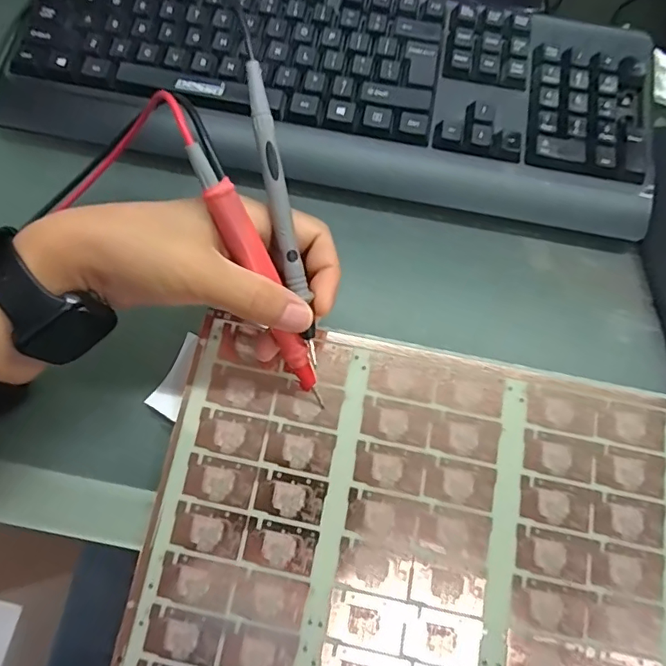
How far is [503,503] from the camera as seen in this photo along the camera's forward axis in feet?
0.877

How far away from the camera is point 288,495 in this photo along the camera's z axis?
0.850ft

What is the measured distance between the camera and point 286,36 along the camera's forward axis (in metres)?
0.345

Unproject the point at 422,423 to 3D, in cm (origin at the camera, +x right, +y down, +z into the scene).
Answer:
(4.7, 4.8, 27.6)

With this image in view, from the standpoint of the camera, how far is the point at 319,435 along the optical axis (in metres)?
0.270

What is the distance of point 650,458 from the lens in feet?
0.918

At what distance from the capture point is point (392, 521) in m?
0.262

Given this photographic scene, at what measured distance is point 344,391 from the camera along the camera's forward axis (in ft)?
0.911

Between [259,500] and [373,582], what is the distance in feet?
0.225

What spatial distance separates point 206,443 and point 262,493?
0.039 m

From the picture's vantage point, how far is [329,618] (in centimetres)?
24.8

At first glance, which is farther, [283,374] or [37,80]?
[37,80]

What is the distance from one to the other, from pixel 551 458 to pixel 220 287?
0.191m

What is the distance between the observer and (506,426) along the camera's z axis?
0.278 metres

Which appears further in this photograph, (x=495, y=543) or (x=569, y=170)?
(x=569, y=170)

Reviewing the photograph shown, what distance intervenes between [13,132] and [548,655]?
440 mm

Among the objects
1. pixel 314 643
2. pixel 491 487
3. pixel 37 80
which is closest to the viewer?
pixel 314 643

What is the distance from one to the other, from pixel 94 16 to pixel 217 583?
371 millimetres

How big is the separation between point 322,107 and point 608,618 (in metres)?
0.326

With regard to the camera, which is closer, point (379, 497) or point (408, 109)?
point (379, 497)

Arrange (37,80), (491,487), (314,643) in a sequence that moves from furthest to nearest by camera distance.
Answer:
(37,80), (491,487), (314,643)

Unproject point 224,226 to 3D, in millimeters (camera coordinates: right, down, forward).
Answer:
(-50, -49, 227)

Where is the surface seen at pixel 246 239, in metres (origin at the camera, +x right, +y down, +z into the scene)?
(-0.041, -0.043, 0.230)
